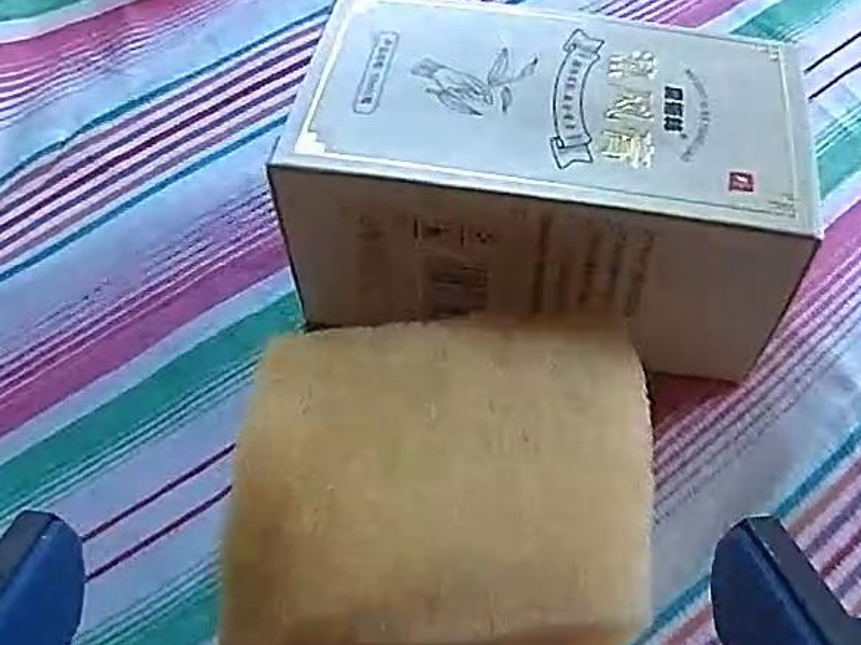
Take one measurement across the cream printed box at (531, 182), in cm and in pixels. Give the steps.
Physical size: about 9.7 cm
Edges: (272, 147), (820, 221)
Size in the image = sqrt((820 - 272)^2 + (221 - 147)^2) = 553 px
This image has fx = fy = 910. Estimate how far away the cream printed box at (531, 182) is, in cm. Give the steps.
Distance from the camera = focal length * physical size / size in the image = 910 * 9.7 / 553 = 16.0 cm
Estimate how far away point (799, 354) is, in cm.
18.2
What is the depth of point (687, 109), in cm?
15.9
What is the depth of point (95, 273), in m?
0.21
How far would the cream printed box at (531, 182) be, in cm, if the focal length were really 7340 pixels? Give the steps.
Distance from the camera = focal length * physical size / size in the image = 7340 * 9.7 / 553 = 128.7 cm
